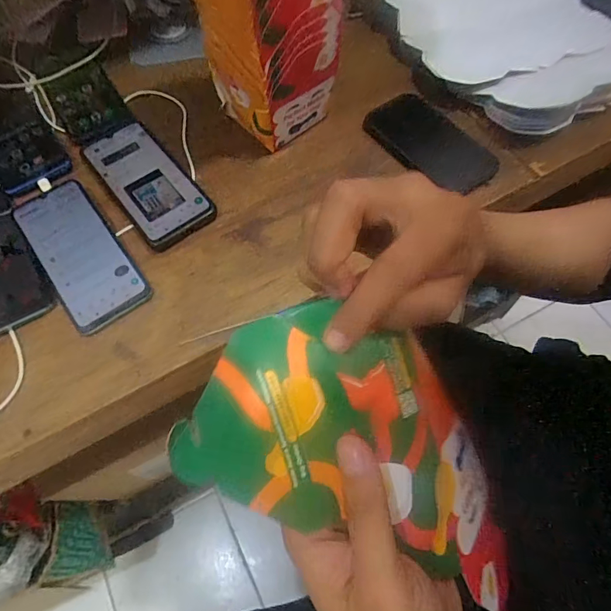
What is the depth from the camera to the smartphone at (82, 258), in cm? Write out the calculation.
Opposite edges: (44, 193), (118, 317)
Real size parallel to the image plane ≈ 14.4 cm
Size in the image = √((118 - 44)² + (317 - 193)²) = 144 px
Focal length ≈ 420 px
Distance from the camera = focal length × real size / size in the image = 420 × 14.4 / 144 = 42.0 cm
